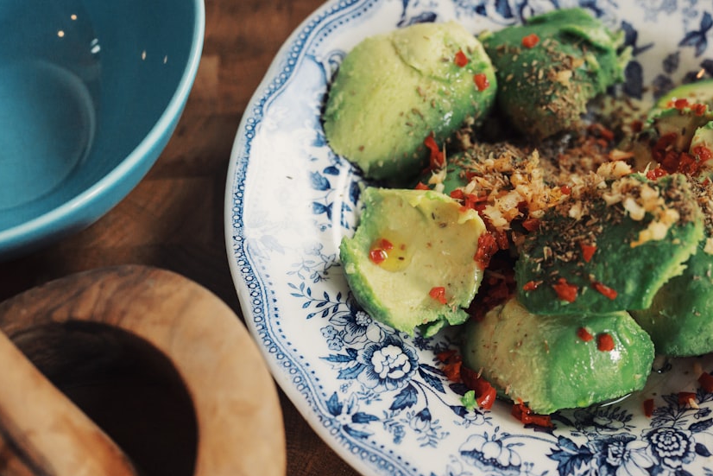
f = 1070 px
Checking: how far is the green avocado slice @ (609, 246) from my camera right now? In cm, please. That's 40.8 centimetres.
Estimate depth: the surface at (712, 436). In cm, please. It's about 42.6 centimetres away.
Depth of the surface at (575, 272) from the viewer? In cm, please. Somewhere near 41.4 centimetres.
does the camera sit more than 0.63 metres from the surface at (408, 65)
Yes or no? no
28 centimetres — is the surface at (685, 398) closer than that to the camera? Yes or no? no
